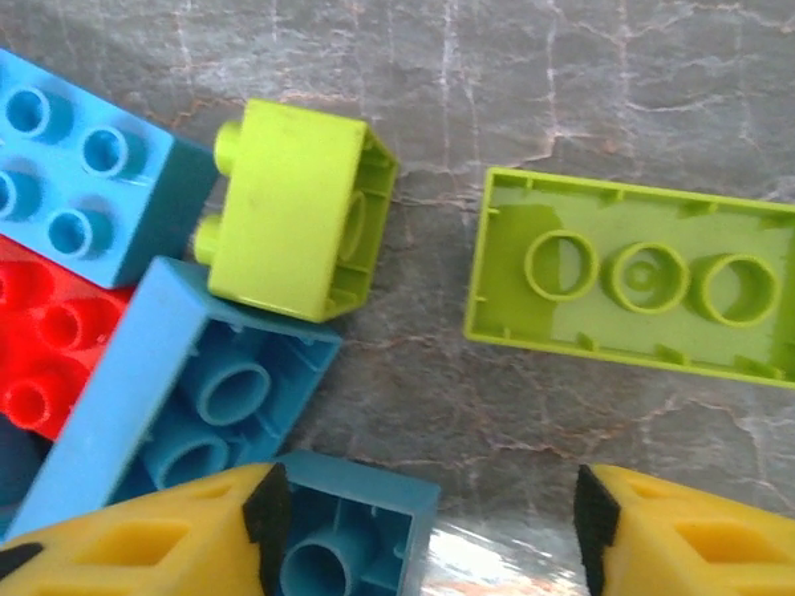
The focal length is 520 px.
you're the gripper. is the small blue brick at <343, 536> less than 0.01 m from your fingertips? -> no
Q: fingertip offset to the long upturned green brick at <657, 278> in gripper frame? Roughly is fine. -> right 0.04 m; up 0.03 m; forward 0.02 m
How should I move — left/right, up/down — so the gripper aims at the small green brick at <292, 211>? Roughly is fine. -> left 0.02 m; up 0.05 m
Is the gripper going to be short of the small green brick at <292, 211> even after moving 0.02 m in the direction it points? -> no
